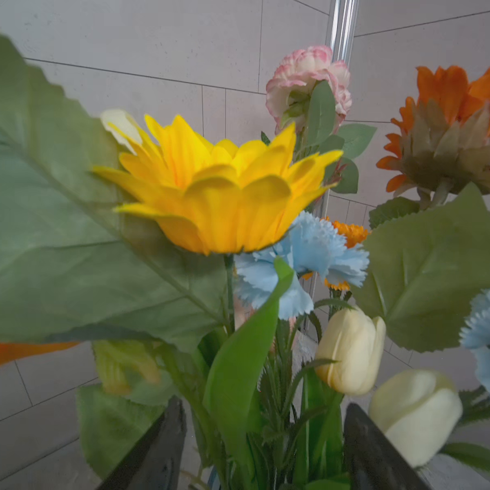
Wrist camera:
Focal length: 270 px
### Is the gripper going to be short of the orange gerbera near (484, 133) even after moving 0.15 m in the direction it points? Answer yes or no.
No.

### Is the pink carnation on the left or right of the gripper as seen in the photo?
Right.

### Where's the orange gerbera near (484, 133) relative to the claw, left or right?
Right.

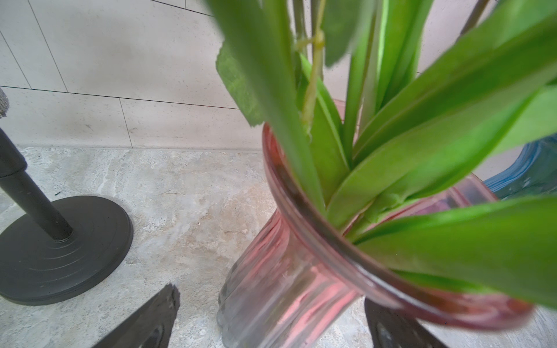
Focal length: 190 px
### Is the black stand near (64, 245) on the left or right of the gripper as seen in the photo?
Left.

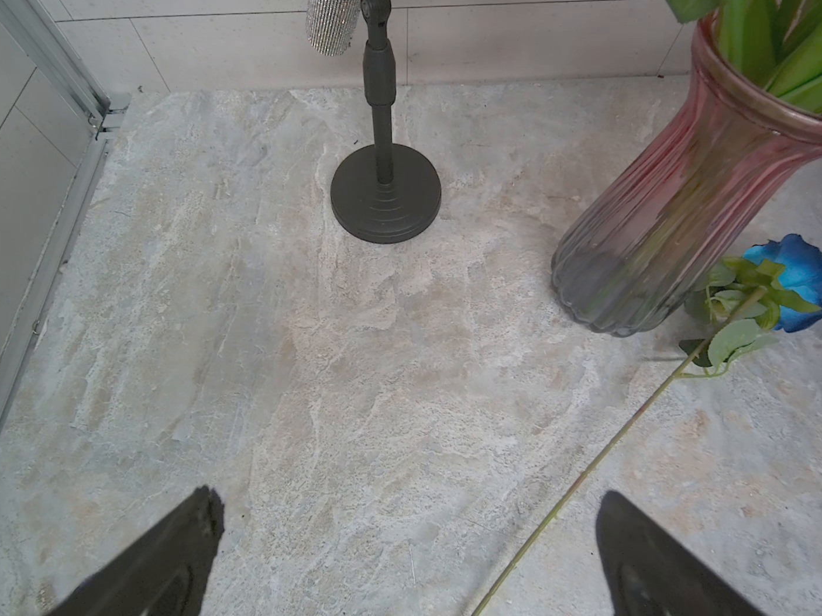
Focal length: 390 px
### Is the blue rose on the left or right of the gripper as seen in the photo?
Right.

